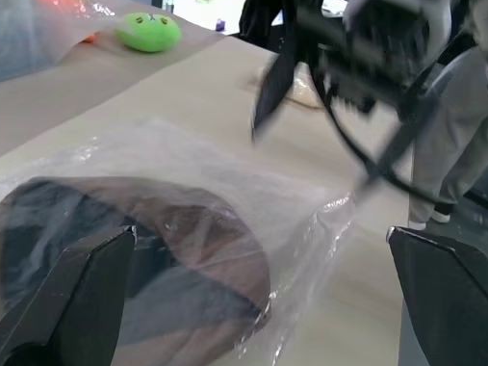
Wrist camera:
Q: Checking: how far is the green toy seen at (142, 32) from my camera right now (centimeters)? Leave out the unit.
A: 54.9
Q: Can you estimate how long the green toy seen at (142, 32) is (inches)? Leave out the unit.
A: 3.8
